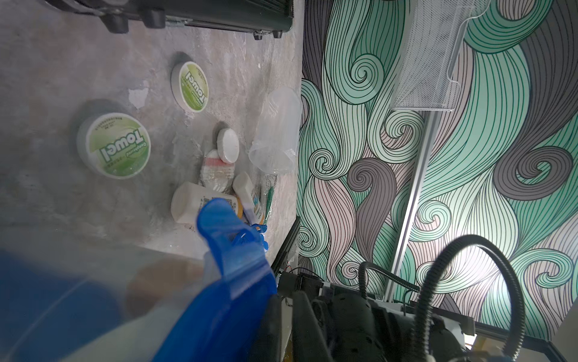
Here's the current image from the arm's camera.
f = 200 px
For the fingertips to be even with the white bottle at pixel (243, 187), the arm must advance 0.216m.
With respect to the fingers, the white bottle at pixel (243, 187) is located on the left.
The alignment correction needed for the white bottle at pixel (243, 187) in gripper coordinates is 0.063m left and 0.057m down.
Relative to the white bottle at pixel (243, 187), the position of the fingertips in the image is lower.
